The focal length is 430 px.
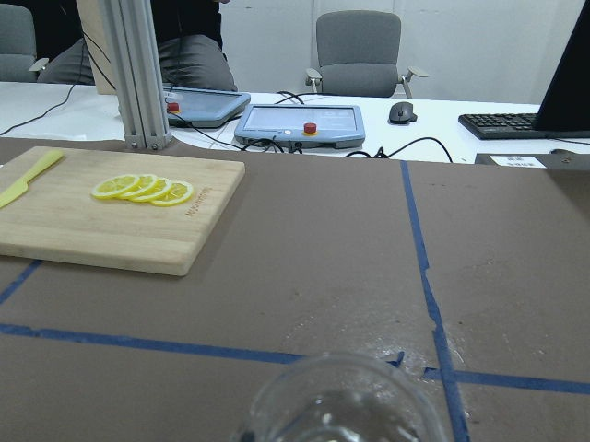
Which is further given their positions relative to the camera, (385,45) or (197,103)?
(385,45)

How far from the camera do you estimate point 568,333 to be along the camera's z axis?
36.5 cm

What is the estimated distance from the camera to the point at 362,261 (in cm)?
44.6

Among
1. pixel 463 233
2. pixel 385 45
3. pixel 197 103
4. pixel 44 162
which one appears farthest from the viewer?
pixel 385 45

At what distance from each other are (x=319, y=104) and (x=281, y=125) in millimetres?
179

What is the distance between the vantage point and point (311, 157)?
0.670 meters

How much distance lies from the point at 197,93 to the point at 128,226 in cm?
83.2

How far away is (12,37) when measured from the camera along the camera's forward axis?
2.258 meters

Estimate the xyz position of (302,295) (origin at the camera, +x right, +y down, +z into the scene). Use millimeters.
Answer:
(6, 71, 402)

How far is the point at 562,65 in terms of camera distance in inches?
24.22

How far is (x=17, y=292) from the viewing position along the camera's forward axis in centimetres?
39.9

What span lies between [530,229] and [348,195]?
22.2 cm

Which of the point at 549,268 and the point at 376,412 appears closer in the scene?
the point at 376,412

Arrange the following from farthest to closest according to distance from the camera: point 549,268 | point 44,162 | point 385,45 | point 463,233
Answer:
point 385,45 → point 44,162 → point 463,233 → point 549,268

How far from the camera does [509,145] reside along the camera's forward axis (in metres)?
0.989

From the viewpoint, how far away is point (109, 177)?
566mm

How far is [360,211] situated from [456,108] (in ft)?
2.760

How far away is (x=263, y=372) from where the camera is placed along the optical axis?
328mm

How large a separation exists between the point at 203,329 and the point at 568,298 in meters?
0.339

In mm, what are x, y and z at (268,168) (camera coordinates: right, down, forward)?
(-41, -77, 633)

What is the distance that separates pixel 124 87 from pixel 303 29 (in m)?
1.945

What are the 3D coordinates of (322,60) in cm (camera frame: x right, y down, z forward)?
(13.5, -82.4, 220.1)

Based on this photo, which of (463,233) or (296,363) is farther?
(463,233)
